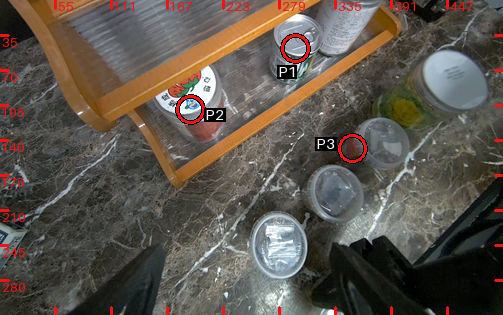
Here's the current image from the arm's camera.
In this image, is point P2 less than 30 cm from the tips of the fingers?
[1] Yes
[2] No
1
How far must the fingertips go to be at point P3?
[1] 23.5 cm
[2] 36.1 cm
1
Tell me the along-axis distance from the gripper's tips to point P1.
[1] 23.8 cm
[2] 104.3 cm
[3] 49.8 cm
1
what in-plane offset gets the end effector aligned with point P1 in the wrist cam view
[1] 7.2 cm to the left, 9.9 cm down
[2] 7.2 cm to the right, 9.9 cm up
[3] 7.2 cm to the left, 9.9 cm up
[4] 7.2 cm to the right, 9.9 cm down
2
